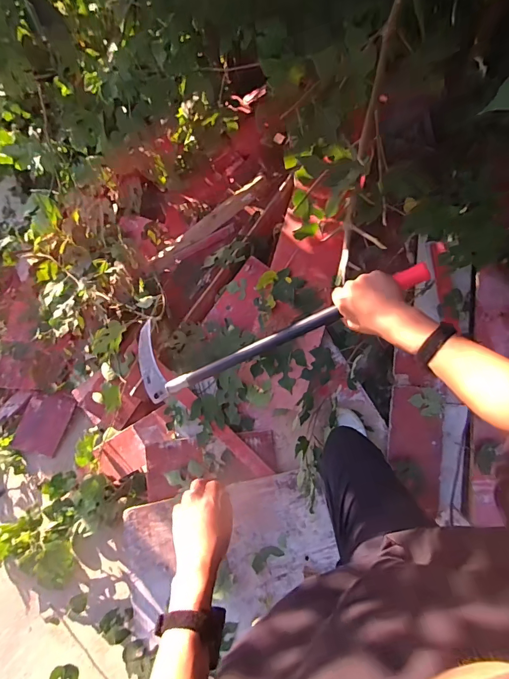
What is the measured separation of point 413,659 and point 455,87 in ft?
5.30

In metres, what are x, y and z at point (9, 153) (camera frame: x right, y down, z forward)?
(-1.094, -0.832, 1.664)

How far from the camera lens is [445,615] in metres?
0.26

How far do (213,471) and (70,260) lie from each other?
1.04 m

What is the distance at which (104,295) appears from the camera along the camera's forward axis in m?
1.51

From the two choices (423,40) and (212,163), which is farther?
(212,163)

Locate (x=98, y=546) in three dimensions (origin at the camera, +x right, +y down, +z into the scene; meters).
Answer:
(-0.593, 0.788, 1.417)

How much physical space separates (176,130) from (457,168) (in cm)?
114.7

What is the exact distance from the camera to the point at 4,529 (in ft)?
4.59

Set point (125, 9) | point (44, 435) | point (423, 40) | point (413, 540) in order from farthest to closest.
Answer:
point (44, 435) > point (125, 9) > point (423, 40) > point (413, 540)

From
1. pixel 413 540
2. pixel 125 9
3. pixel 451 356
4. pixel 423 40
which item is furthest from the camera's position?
pixel 125 9

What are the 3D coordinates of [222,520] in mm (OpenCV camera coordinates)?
(-49, 282, 578)

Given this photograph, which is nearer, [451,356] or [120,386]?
[451,356]

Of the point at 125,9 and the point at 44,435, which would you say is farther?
the point at 44,435

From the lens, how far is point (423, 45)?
85.3cm

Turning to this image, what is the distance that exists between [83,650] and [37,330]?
1251mm

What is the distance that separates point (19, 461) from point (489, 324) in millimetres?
1930

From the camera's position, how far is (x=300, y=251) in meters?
1.40

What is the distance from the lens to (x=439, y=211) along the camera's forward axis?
134.9 cm

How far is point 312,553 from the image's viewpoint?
1302 mm

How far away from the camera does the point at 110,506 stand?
1472 mm

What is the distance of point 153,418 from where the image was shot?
1483mm

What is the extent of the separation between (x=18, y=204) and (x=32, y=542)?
5.432 ft
